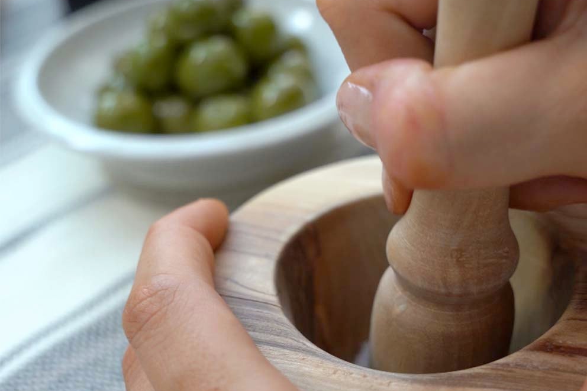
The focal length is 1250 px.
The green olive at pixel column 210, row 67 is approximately 0.9 inches in width.
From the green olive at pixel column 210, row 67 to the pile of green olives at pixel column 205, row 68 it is 0.1 inches.
